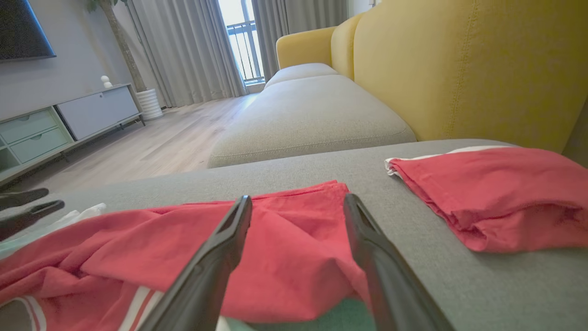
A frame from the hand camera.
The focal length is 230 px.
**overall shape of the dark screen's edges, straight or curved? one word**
Straight

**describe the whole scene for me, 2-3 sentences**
A gripper is held over a grey couch seat with red fabric lying on it, some of it with white stripes. The couch has a yellow backrest and stretches away toward grey curtains and a window. On the left there's a low cabinet, a potted plant and part of a dark screen on the wall.

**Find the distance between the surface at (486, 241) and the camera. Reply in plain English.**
The surface at (486, 241) appears at a camera distance of 0.168 meters.

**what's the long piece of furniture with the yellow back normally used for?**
sitting or lounging

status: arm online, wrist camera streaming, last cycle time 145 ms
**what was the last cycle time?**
The last cycle time was 145 ms.

